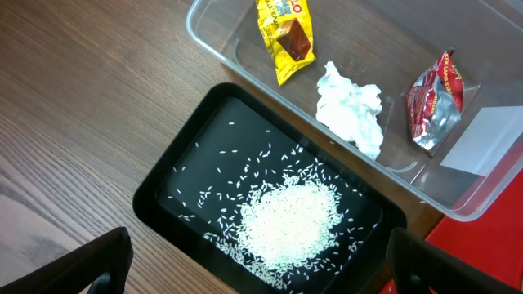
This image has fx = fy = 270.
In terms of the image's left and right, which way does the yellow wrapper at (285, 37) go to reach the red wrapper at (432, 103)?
Right.
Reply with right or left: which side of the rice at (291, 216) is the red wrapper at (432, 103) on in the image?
Right.
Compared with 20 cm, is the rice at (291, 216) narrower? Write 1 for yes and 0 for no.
1
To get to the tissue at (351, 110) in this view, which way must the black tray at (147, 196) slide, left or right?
Right.
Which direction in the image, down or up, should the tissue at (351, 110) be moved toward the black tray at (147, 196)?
Down.
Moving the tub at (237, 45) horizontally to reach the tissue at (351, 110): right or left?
Right.
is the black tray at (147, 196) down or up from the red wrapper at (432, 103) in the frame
Down.
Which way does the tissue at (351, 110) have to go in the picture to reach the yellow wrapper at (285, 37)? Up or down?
Up.
